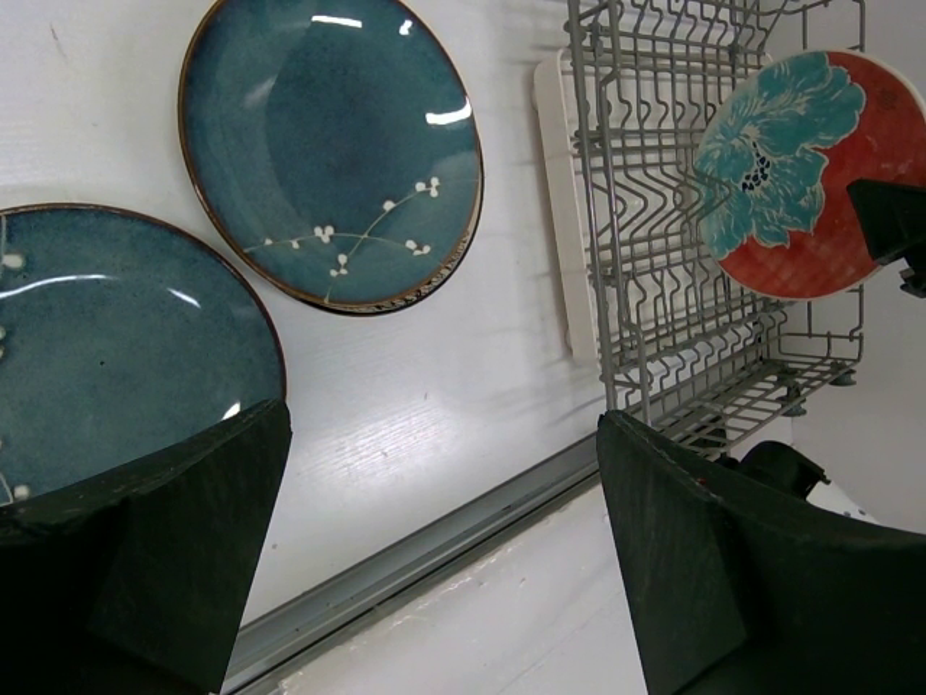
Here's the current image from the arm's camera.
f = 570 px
Tell me how much farther the gripper must advance to line up with the metal rail seen at (434, 550). Give it in millimeters.
99 millimeters
Is the metal rail seen at (434, 550) located on the left relative to the gripper in this image?
Yes
